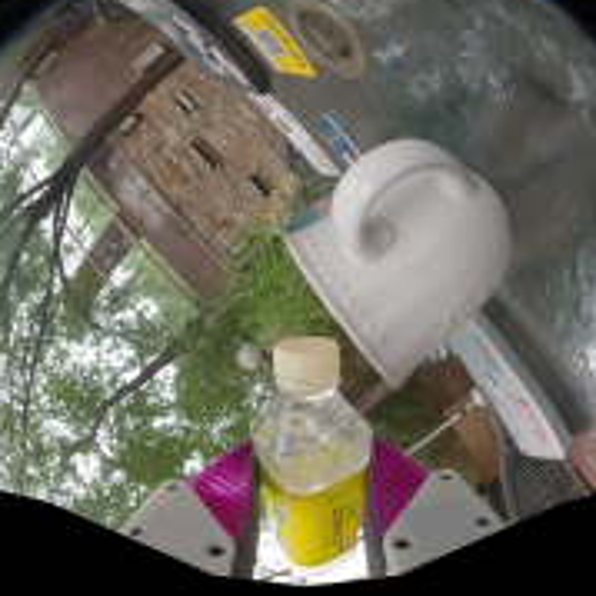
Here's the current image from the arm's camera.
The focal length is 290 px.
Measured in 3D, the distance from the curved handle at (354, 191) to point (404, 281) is 0.04 m.
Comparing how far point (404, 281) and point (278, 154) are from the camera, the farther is point (278, 154).
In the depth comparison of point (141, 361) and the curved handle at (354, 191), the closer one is the curved handle at (354, 191).
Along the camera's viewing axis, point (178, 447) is 2.97 m out.
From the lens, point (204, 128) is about 2.75 m away.
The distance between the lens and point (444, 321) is 0.12 m.
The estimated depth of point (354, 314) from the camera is 0.12 m.
